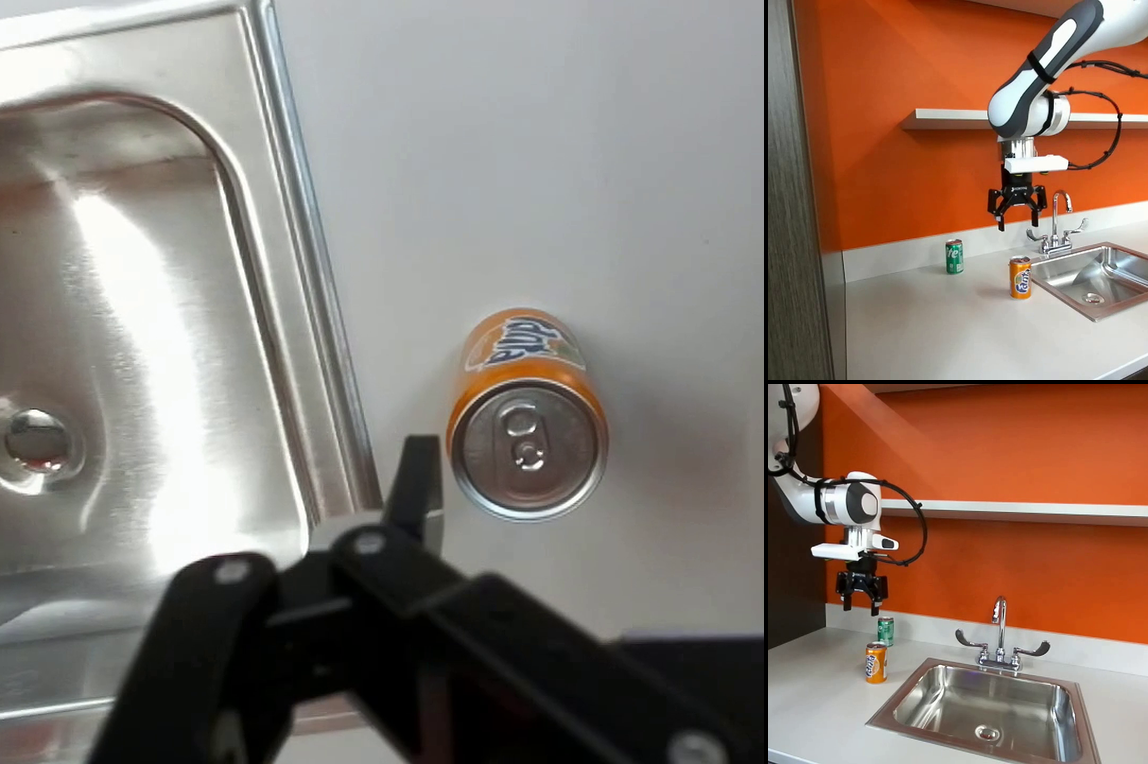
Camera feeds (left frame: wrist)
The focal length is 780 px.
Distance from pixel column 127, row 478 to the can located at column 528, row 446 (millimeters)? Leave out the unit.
327
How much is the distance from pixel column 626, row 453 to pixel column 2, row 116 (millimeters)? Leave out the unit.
317
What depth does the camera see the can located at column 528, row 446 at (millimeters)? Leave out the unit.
277
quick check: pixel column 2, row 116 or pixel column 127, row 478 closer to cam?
pixel column 2, row 116
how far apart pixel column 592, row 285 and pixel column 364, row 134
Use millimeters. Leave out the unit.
121
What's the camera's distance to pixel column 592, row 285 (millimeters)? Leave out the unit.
348
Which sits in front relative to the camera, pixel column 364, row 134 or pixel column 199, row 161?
pixel column 364, row 134
